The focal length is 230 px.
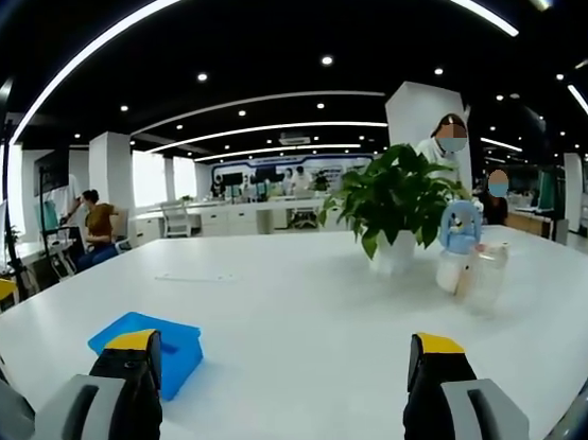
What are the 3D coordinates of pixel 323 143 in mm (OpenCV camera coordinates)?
(704, -1823, 5086)

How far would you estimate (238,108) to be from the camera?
3877 mm

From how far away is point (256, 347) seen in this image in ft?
1.036

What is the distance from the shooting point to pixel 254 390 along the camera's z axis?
222 mm

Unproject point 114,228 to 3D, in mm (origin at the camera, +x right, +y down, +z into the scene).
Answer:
(-1965, 76, 1866)

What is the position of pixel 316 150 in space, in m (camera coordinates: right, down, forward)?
(0.551, -1.669, 5.127)

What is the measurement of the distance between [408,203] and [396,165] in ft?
0.364

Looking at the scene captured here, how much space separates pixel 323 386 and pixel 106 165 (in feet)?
14.242

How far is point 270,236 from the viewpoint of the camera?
111.8cm

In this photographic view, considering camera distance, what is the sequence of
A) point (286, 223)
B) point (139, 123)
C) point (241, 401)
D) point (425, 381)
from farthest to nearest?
point (286, 223) > point (139, 123) > point (241, 401) > point (425, 381)

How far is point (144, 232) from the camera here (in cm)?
289.2

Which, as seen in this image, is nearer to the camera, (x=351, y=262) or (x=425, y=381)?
(x=425, y=381)

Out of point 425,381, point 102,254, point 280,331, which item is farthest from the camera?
point 102,254

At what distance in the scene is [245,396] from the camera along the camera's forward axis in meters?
0.212

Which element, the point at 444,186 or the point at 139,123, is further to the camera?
the point at 139,123

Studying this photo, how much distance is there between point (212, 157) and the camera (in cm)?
515.3

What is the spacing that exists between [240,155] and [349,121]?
2.727 metres

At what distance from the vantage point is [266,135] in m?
5.074

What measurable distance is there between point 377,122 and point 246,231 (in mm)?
3923

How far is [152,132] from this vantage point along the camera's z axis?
3906 mm

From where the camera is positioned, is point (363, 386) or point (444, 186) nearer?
point (363, 386)

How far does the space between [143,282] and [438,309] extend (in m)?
0.788

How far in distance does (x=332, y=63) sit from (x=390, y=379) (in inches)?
130.08
